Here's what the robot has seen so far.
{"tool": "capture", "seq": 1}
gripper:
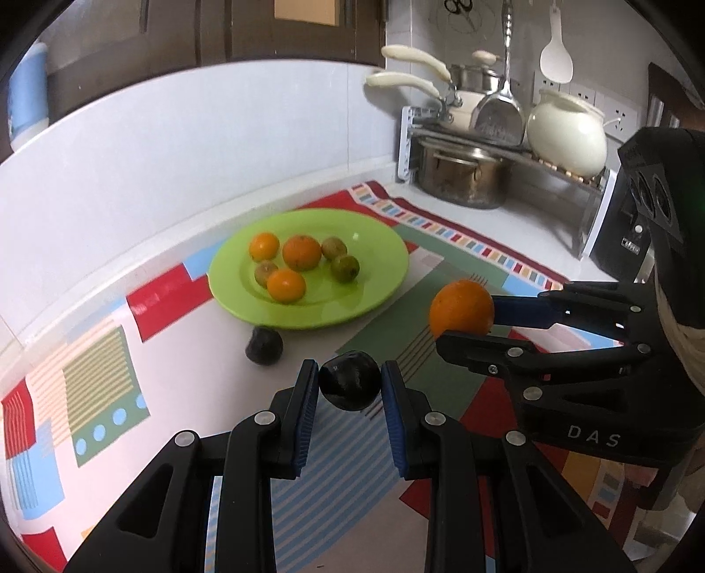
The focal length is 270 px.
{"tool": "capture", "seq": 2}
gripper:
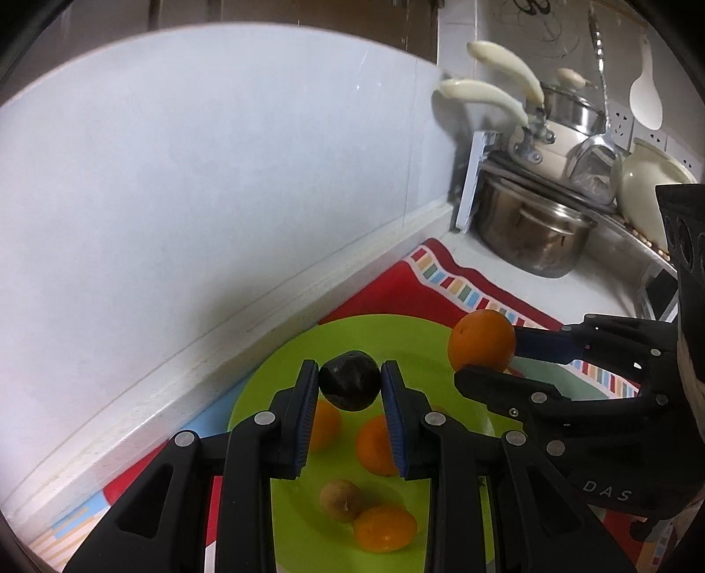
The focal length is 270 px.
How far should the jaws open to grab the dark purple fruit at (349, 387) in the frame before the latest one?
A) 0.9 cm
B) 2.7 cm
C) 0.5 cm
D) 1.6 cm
B) 2.7 cm
